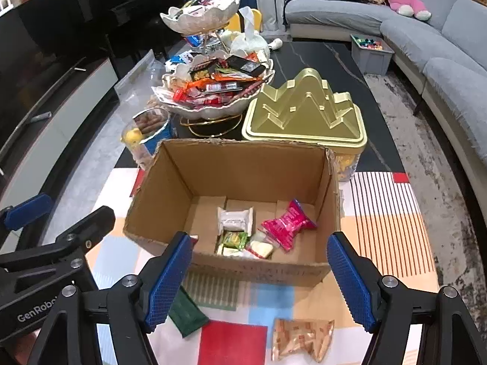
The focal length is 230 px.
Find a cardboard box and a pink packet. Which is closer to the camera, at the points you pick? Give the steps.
Cardboard box: at (191, 178), depth: about 37.2 cm
Pink packet: at (282, 228), depth: about 33.0 cm
Compare the depths: 33.0 < 37.2
Answer: pink packet
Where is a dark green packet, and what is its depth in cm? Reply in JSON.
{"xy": [186, 316], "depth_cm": 28.4}
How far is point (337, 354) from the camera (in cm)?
23.7
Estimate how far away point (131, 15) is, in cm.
122.0
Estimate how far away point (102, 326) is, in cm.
26.7
